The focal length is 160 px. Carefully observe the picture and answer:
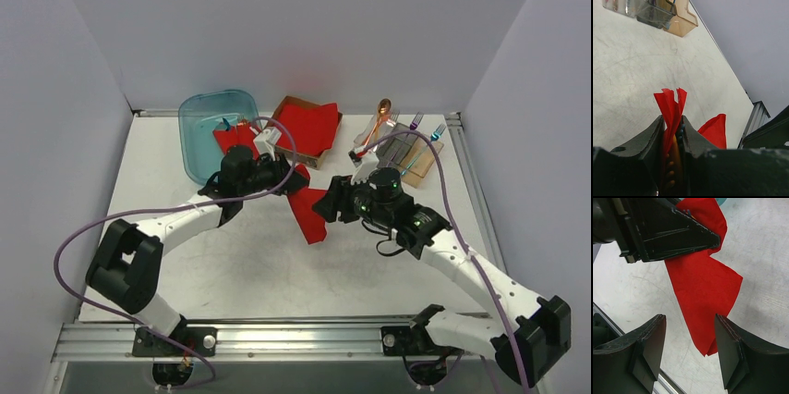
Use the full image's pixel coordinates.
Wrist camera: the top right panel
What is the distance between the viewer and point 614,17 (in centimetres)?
34.8

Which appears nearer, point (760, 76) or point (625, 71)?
point (625, 71)

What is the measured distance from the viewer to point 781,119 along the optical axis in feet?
0.586

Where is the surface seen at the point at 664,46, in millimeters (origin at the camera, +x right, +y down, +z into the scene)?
(-72, -139, 433)

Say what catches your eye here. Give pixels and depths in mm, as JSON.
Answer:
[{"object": "napkin", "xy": [670, 107], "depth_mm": 112}]

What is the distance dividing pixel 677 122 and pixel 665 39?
384mm

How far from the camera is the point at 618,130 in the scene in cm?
28.6

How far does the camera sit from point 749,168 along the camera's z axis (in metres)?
0.031

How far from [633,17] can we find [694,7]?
0.335m

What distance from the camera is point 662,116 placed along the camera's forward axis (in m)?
0.135

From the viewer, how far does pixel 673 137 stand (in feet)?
0.343

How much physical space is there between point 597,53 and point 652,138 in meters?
0.287

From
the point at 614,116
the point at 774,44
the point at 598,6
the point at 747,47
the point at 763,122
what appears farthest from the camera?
the point at 763,122

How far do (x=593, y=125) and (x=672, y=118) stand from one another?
0.709ft

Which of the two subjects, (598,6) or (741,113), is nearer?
(598,6)

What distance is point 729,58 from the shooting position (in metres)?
0.705

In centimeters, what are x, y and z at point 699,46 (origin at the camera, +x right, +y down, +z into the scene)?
(2.6, -17.4, 54.6)

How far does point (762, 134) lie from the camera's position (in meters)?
0.180
